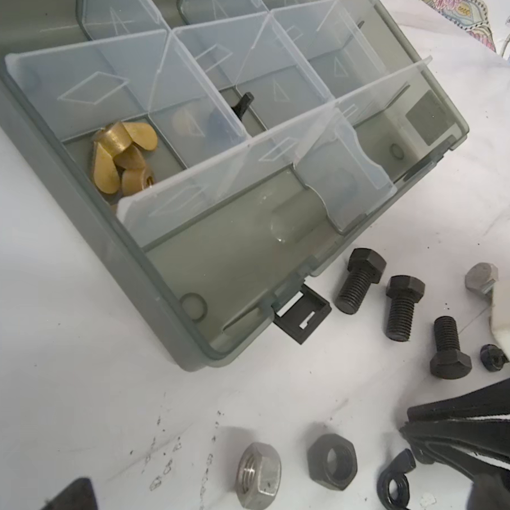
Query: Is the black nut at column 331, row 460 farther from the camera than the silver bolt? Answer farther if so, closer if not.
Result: Closer
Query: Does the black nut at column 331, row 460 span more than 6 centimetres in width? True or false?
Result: False
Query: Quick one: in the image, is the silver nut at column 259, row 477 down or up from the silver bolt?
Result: Down
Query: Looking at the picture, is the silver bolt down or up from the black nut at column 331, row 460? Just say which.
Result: Up
